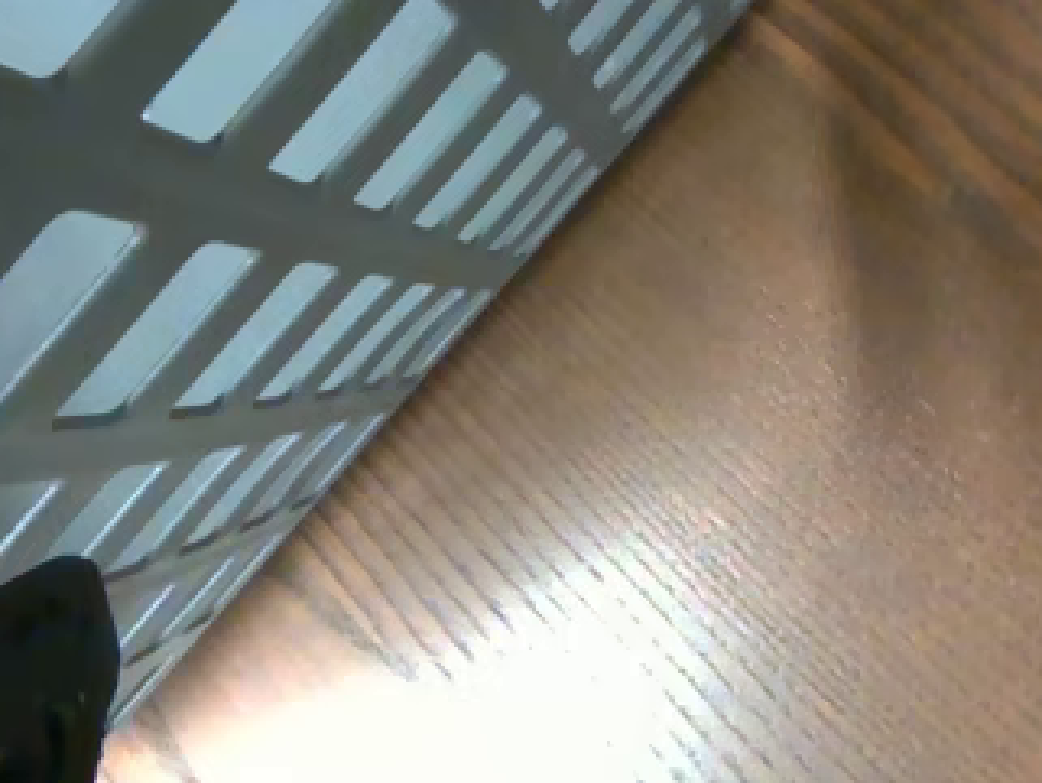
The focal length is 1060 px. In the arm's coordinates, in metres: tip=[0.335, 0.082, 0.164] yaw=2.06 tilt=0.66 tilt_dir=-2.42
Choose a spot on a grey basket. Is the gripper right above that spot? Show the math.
Grey basket: at (131, 47)
Where the gripper would land: (729, 510)
Offset right in the image: about -0.039 m
Offset up in the image: about 0.050 m
Image right, in the arm's axes = (cos(yaw), sin(yaw)) = (cos(2.06), sin(2.06)) = (-0.470, 0.883)
Image up, in the arm's axes = (-sin(yaw), cos(yaw)) = (-0.883, -0.470)
Move = offset right * image right + offset up * image up = -0.039 * (-0.470, 0.883) + 0.050 * (-0.883, -0.470) = (-0.026, -0.058) m
Goal = tip + move = (0.335, 0.082) + (-0.026, -0.058) = (0.309, 0.024) m
Length of the move = sqrt((-0.026)^2 + (-0.058)^2) = 0.064 m
Lined up (within 0.02 m)? 0.064 >= 0.02, so no
